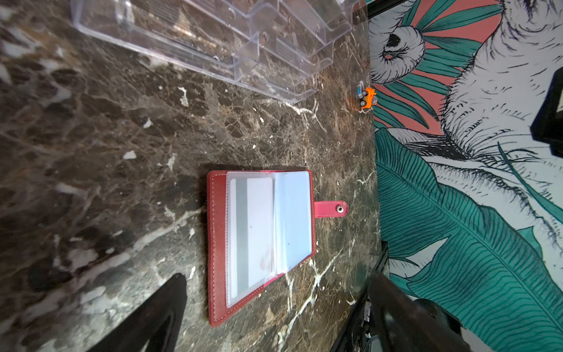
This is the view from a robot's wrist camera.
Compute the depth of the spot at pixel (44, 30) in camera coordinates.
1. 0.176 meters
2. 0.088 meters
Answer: 2
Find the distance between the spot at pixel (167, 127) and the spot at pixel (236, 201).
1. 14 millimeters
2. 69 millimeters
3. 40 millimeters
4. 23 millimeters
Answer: 2
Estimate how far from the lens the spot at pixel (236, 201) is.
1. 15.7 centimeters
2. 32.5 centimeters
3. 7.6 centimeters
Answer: 1
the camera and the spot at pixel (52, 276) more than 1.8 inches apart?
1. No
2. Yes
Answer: 2
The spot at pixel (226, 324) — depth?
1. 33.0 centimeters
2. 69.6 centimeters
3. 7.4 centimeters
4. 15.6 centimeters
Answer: 4
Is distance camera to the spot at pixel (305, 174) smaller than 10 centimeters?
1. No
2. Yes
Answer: 1
